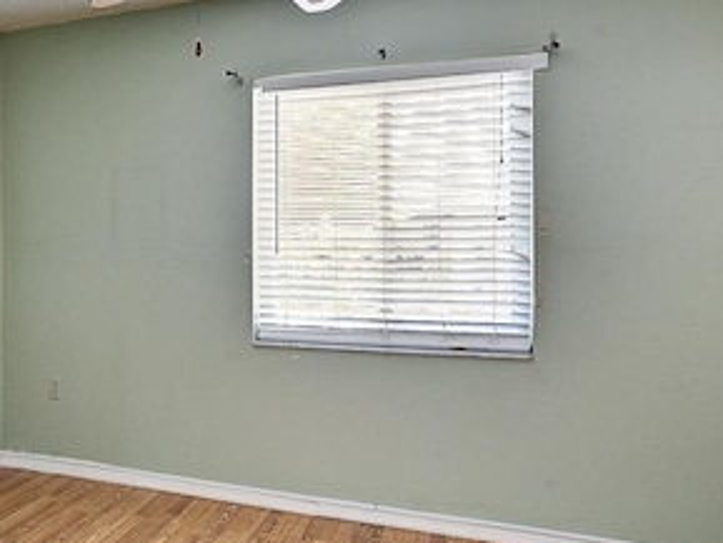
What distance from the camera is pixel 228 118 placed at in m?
3.20

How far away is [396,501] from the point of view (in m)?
3.13

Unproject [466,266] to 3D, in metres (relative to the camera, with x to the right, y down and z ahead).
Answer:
(0.40, -0.03, 3.03)

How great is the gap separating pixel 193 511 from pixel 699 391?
2.10m

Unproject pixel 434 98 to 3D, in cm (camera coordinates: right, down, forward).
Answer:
(28, -75, 301)

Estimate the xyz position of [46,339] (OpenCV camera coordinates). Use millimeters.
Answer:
(-1717, 376, 3415)

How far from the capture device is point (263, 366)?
322cm

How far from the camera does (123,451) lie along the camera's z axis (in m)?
3.35

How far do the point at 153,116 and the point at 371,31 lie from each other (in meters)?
1.14

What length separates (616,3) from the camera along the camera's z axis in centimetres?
289

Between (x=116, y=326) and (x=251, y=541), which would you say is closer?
(x=251, y=541)

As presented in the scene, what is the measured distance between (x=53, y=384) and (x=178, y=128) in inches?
60.5

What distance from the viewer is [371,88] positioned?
3.05m

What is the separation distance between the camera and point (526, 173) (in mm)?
2980

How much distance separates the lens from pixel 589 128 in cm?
295

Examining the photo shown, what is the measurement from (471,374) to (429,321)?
271 millimetres

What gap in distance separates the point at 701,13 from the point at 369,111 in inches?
49.4

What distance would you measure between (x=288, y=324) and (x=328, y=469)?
68 centimetres

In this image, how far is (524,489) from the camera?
9.96 ft
